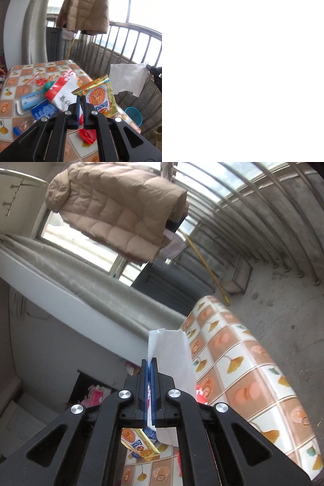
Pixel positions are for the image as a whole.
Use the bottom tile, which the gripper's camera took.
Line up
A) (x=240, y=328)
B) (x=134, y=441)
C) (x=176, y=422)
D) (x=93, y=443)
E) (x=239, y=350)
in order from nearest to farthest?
(x=93, y=443) → (x=176, y=422) → (x=134, y=441) → (x=239, y=350) → (x=240, y=328)

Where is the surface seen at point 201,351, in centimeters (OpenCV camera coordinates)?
(13.4, 9.3, 50.2)

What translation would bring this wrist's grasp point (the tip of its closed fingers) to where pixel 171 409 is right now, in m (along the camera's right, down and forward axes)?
(0.016, 0.004, -0.059)

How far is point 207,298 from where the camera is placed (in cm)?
70.8

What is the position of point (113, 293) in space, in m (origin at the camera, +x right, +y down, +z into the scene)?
(-0.373, -0.238, 1.126)

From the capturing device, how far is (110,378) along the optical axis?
7.594 feet

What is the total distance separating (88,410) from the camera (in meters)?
0.061

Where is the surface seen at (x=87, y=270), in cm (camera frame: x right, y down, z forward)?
(-58.0, -43.2, 105.4)

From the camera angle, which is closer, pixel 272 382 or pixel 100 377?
pixel 272 382

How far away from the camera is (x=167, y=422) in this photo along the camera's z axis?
0.064 m

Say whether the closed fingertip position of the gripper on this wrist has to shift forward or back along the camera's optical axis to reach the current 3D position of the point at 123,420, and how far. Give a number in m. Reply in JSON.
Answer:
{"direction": "back", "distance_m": 0.067}

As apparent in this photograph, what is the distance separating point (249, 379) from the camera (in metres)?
0.269

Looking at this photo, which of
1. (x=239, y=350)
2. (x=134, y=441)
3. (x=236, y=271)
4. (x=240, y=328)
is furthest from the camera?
(x=236, y=271)

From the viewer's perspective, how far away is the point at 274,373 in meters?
0.239

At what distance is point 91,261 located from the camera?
5.831 feet

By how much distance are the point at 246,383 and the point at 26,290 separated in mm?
1650

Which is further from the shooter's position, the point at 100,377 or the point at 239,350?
the point at 100,377

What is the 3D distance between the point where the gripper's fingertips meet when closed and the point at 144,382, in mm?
38

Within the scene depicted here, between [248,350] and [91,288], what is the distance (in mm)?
1111

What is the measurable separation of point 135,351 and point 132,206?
1.104 metres

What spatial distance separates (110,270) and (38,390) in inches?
130.47

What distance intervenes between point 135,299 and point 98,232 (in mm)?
554

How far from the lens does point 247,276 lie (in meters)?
1.196

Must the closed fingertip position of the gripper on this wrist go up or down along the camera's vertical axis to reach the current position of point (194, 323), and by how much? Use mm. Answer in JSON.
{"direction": "up", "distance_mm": 43}

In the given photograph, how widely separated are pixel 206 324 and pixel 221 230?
1175mm

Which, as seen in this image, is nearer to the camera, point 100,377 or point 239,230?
point 239,230

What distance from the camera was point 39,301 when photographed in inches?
41.17
